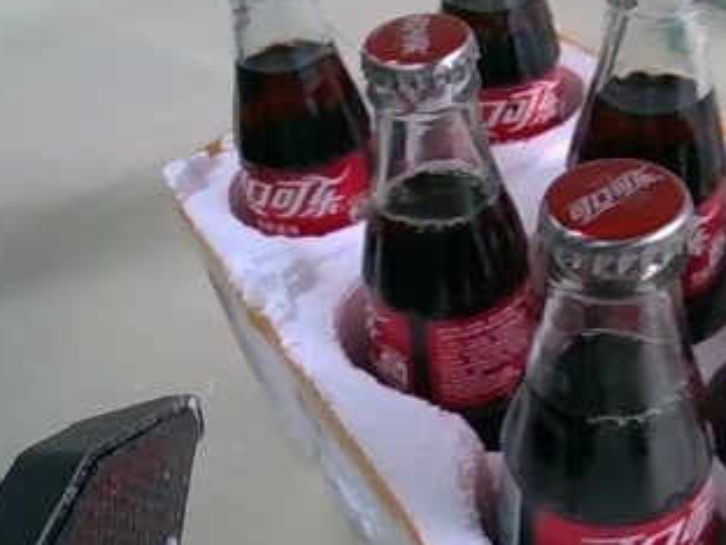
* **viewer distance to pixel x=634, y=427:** 17.9 cm.
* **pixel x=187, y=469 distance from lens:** 9.2 cm.
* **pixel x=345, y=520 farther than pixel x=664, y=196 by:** 15.7 cm.
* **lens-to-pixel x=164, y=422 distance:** 8.6 cm.
